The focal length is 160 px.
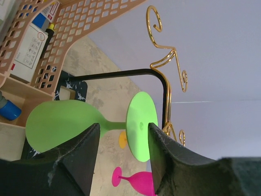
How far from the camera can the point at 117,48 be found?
0.571m

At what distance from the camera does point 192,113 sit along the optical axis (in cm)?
97.9

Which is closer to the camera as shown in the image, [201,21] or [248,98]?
[201,21]

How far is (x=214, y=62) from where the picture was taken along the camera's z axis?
586 millimetres

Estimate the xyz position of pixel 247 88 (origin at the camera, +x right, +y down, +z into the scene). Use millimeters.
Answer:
(545, -54, 742)

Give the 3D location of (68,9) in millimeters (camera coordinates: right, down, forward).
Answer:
(-156, -219, 383)

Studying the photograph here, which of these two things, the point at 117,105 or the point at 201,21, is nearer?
the point at 201,21

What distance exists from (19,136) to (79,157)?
1.013ft

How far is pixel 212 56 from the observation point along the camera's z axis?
0.559m

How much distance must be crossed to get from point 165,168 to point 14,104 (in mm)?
316

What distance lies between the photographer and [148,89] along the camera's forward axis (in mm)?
891

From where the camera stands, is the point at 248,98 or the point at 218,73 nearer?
the point at 218,73

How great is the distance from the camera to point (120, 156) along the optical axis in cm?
67.6

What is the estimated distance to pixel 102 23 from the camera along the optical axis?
0.992 feet

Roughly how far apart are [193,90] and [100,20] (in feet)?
2.193

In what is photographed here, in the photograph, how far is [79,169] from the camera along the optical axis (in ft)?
0.288

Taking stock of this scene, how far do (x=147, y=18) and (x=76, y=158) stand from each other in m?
0.186

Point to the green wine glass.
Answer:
(61, 122)

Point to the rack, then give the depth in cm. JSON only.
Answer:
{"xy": [164, 98], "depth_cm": 28.6}
